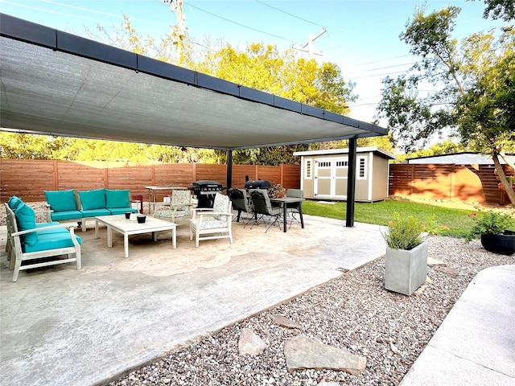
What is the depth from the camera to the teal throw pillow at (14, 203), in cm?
385.4
